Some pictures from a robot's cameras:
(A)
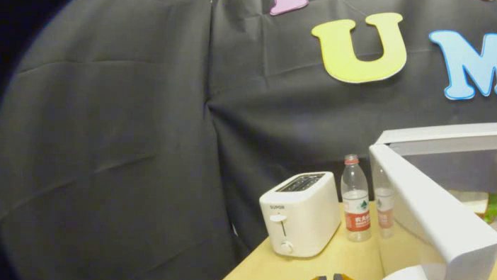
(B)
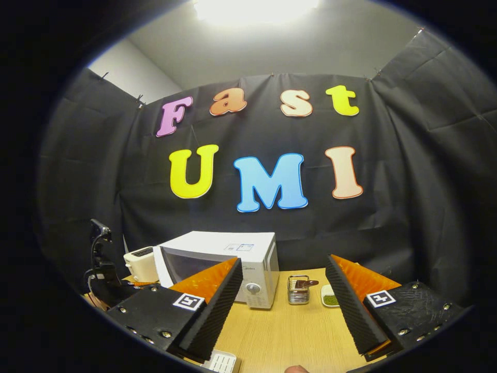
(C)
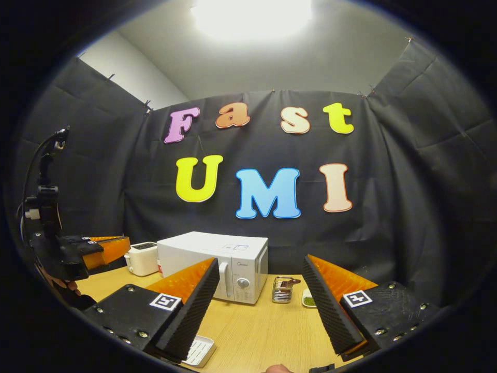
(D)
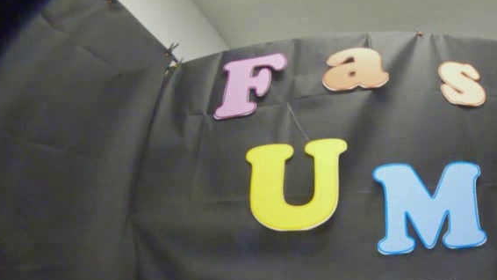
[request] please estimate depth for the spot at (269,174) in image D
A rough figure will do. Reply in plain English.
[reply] The picture puts the spot at (269,174) in image D at a depth of 95 cm.
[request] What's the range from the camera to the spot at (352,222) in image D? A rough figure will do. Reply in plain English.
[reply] The distance between the lens and the spot at (352,222) in image D is 79 cm.
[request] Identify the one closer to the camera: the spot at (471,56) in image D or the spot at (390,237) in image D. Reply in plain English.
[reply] Between the spot at (471,56) in image D and the spot at (390,237) in image D, the lens is nearest to the spot at (390,237) in image D.
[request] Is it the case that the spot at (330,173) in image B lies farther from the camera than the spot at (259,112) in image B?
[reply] no
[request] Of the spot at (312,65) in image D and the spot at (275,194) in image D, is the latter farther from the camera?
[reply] no
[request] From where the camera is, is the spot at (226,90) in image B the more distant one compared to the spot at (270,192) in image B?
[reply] yes
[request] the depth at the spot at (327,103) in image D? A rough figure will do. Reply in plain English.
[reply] The spot at (327,103) in image D is at a depth of 102 cm.
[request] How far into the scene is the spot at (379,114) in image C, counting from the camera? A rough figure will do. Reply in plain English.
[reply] The depth at the spot at (379,114) in image C is 76 cm.
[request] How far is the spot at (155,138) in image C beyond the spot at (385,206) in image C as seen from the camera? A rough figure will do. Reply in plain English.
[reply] From the viewpoint, the spot at (155,138) in image C is farther than the spot at (385,206) in image C by approximately 44 cm.
